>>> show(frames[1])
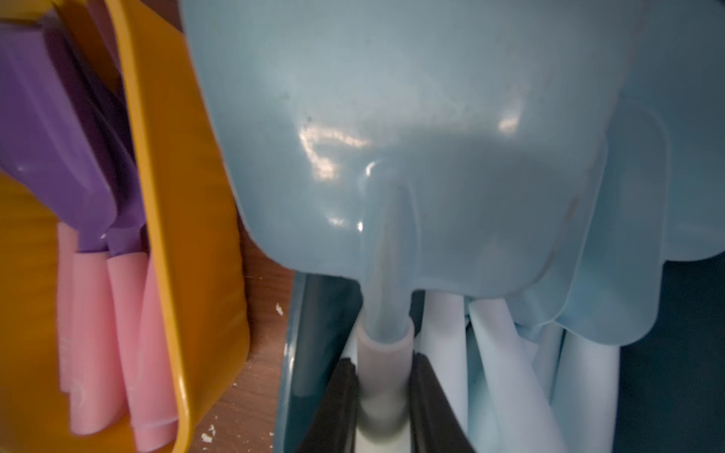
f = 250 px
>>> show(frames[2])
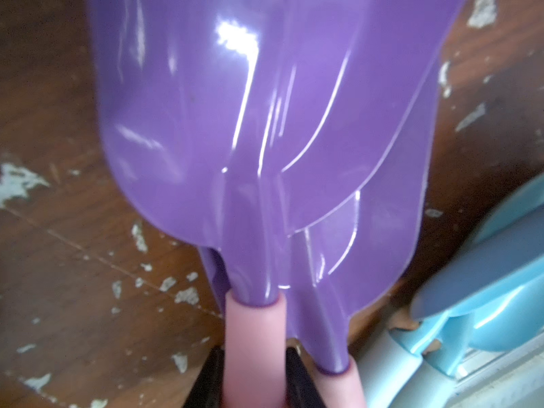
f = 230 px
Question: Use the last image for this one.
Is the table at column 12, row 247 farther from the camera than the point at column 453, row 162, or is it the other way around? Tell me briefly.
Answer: The point at column 453, row 162 is the farther one.

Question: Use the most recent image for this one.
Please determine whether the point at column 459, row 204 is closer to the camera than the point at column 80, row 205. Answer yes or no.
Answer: no

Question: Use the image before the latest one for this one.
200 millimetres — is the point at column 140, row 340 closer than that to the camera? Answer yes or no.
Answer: yes

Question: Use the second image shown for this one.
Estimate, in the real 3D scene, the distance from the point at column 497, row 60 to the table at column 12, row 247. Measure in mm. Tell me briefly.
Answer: Looks like 156 millimetres.

